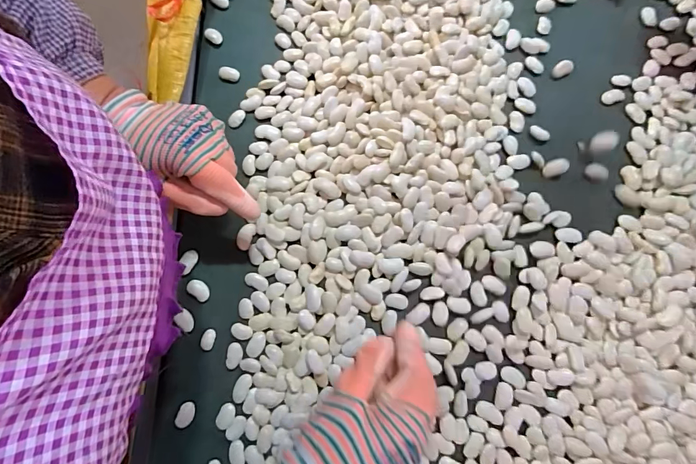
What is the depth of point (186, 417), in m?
0.349
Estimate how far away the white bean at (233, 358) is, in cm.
36.0
